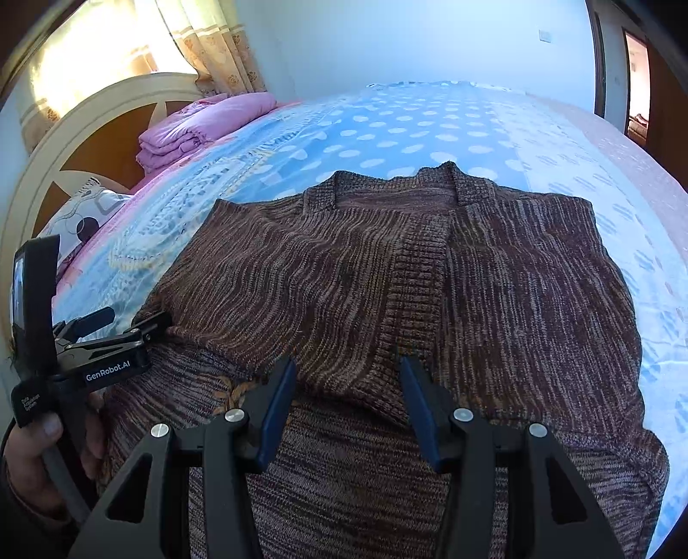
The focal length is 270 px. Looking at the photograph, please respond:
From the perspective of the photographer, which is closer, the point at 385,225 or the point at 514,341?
the point at 514,341

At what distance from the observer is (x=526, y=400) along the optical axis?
9.0 cm

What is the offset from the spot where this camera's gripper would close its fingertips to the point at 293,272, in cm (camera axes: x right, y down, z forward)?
(-3.4, -5.1, 3.2)

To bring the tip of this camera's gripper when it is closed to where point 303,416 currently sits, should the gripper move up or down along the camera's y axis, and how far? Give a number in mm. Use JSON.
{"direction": "down", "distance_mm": 21}

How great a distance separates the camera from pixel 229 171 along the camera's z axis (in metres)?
0.389

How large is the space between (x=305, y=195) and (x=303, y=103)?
34.55 inches

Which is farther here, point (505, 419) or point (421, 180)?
point (421, 180)

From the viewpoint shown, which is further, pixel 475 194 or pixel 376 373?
pixel 475 194

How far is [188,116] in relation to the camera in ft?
2.610

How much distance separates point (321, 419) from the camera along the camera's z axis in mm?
112

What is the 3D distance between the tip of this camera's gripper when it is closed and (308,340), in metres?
0.026

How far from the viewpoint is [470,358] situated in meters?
0.111

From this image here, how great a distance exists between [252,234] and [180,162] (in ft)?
2.360

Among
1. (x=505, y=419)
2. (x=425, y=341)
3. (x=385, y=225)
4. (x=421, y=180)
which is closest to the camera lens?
(x=505, y=419)

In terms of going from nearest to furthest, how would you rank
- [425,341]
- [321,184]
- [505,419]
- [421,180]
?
[505,419], [425,341], [421,180], [321,184]

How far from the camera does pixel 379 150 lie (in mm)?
313

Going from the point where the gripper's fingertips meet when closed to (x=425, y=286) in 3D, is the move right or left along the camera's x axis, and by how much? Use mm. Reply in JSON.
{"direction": "right", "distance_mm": 39}

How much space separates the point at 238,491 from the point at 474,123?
0.498 metres

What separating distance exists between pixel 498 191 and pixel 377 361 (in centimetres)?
16.9

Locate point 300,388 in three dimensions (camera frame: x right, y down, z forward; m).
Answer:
(-0.023, 0.045, 0.122)

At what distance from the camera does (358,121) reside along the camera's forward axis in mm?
432

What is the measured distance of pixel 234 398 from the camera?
129 millimetres

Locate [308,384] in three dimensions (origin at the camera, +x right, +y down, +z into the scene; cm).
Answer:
(-1.8, 4.2, 12.0)

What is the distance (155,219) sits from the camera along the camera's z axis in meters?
0.366

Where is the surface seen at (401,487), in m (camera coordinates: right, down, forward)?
(0.022, 0.077, 0.084)

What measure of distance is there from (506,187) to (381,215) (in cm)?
12.0

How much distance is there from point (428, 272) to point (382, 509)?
4.59 inches
